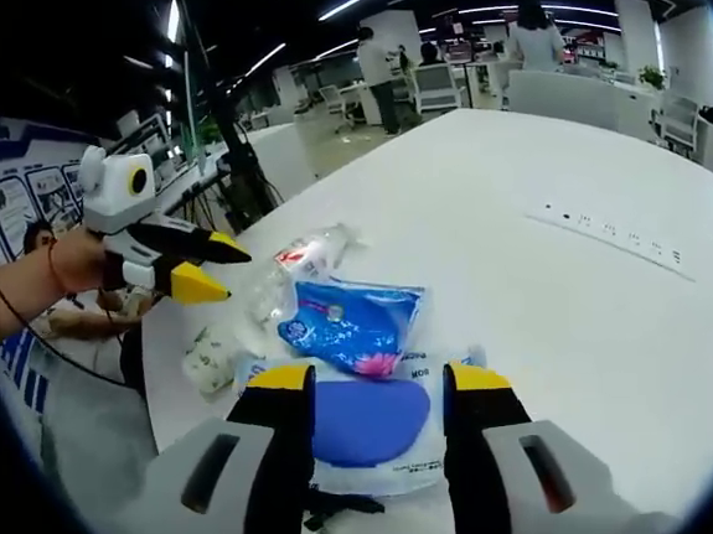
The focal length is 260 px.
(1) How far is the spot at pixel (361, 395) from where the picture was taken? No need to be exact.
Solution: 0.19 meters from the camera.
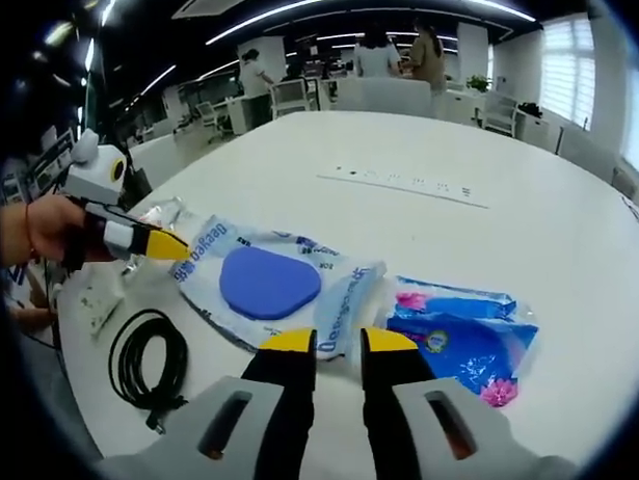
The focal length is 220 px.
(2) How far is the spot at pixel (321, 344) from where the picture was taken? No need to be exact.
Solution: 0.15 meters from the camera.
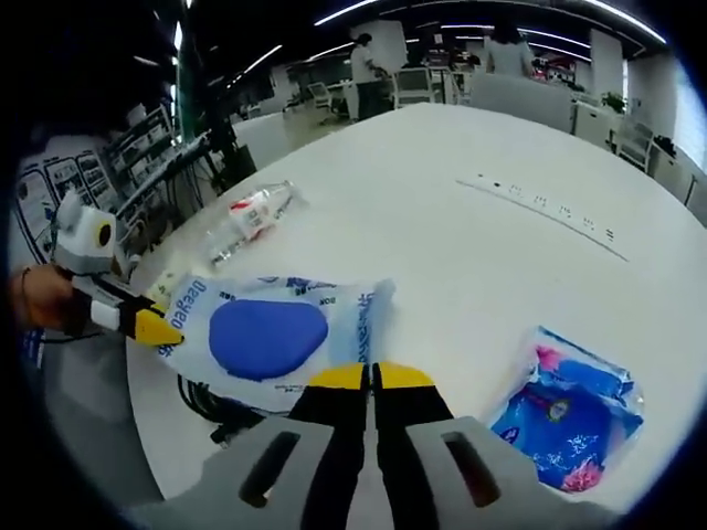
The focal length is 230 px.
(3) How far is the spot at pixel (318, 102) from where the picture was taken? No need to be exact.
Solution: 3.73 meters from the camera.
